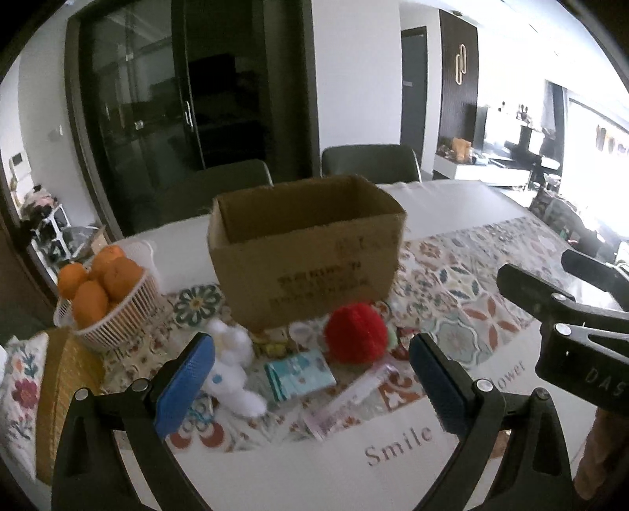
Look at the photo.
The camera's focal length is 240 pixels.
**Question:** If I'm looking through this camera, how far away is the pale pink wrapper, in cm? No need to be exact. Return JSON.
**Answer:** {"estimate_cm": 24}

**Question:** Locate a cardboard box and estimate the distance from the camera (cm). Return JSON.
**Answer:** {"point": [311, 252], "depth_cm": 26}

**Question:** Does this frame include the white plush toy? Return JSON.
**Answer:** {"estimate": true}

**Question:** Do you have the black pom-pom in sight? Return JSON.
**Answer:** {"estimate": false}

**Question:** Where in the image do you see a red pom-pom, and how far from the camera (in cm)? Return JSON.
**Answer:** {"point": [357, 332], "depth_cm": 25}

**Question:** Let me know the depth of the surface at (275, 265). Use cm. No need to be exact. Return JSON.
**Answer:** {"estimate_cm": 26}

